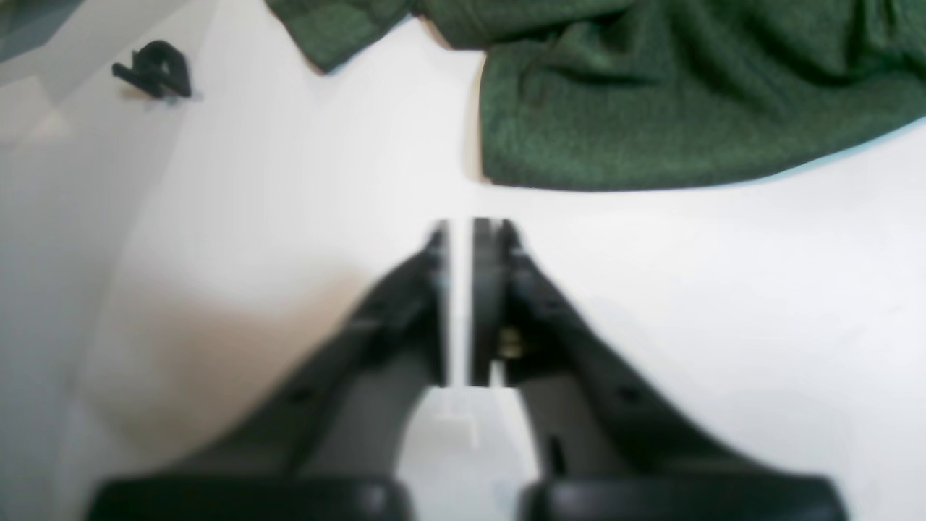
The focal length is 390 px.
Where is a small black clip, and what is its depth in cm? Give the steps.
Position in the image: (156, 69)
Edge pixels: (151, 41), (151, 96)
Size in the image = 96 − 41 = 55 px
Real size ≈ 3.4 cm
Distance = focal length × real size / size in the image = 390 × 3.4 / 55 = 24.1 cm
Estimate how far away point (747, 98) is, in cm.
17.3
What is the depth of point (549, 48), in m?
0.191
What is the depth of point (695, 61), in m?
0.178
